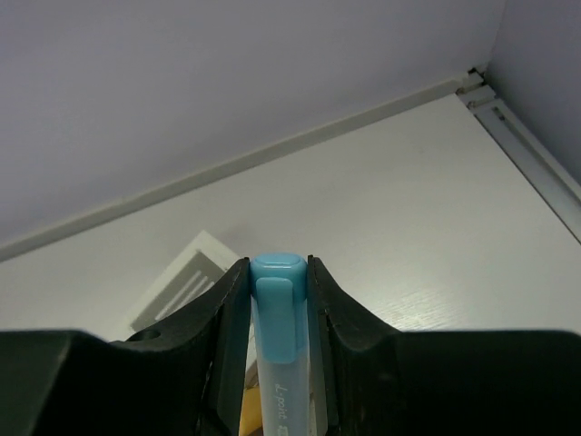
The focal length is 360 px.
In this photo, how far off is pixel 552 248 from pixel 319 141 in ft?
0.953

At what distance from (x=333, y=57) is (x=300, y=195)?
0.173m

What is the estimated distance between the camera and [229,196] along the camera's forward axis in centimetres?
46.4

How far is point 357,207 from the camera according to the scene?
0.417 m

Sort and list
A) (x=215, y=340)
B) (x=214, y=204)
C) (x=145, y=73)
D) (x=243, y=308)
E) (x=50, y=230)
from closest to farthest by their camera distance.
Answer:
1. (x=215, y=340)
2. (x=243, y=308)
3. (x=145, y=73)
4. (x=214, y=204)
5. (x=50, y=230)

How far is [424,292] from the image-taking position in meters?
0.353

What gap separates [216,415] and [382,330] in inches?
1.56

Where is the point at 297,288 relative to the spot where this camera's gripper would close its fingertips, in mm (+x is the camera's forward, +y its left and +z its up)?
(-11, -7, -7)

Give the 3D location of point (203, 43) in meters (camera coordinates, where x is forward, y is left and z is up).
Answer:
(0.375, 0.093, 0.187)

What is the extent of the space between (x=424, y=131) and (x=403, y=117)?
36 mm

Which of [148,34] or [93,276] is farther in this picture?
[93,276]

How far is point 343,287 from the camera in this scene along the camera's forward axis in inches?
14.65

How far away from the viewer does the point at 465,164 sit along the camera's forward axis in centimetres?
41.7

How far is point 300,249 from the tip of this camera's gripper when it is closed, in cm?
25.6

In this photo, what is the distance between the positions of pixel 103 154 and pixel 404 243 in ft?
1.252

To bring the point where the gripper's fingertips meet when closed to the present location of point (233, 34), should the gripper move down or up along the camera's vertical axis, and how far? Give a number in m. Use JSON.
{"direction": "up", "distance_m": 0.216}

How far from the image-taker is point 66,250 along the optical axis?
47.5 cm

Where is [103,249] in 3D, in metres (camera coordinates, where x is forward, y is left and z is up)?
(0.463, 0.246, -0.037)

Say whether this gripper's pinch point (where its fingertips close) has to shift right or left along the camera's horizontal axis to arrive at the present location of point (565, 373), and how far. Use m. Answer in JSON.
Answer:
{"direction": "right", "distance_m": 0.030}

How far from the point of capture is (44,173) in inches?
17.58

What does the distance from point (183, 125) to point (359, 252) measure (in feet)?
0.879

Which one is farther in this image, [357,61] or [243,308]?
[357,61]

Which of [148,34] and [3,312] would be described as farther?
[3,312]

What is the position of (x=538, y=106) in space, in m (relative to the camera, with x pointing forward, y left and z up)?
(0.439, -0.306, 0.141)

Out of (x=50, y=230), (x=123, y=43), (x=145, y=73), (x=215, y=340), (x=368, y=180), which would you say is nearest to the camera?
(x=215, y=340)

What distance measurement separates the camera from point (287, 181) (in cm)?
45.8

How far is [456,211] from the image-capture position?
1.278 feet
